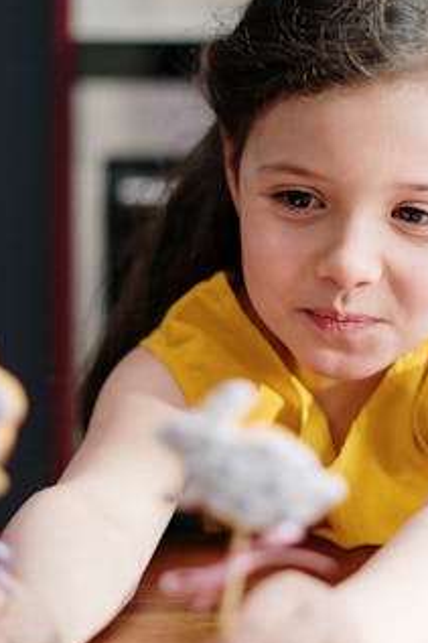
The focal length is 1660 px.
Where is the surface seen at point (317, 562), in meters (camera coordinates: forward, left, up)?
(0.85, -0.05, -0.12)

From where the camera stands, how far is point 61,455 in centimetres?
234

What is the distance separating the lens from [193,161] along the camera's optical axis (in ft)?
4.40

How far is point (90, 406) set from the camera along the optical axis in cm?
138

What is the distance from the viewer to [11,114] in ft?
9.85

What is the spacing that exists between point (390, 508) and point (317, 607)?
1.65ft

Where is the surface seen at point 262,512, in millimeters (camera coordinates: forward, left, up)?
(615, -18, -71)

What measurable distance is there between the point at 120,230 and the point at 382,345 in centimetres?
134

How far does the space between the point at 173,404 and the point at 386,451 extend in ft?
0.59

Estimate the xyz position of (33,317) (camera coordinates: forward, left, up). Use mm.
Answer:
(3018, 325, 7)

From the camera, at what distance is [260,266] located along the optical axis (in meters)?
1.03

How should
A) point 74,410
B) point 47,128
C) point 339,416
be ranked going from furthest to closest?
1. point 47,128
2. point 74,410
3. point 339,416

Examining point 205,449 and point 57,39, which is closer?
point 205,449

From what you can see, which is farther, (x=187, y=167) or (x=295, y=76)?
(x=187, y=167)

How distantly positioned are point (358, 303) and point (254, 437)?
400 mm

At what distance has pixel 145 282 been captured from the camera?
137 centimetres

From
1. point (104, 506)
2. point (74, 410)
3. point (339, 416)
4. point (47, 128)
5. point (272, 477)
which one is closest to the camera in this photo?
point (272, 477)

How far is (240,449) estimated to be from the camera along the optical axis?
613 mm

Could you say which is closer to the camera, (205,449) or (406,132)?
(205,449)

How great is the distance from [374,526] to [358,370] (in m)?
0.14

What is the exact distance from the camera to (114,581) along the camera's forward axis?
0.86 metres

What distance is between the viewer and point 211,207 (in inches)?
52.7

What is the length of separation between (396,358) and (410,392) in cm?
10
